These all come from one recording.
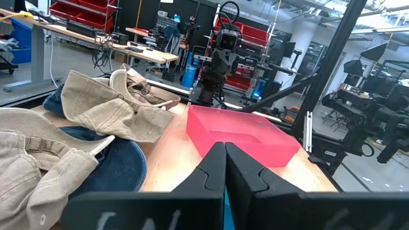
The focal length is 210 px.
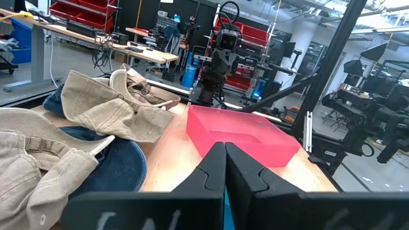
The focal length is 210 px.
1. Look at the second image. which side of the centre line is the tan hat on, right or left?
left
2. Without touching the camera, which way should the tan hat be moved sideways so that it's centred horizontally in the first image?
right
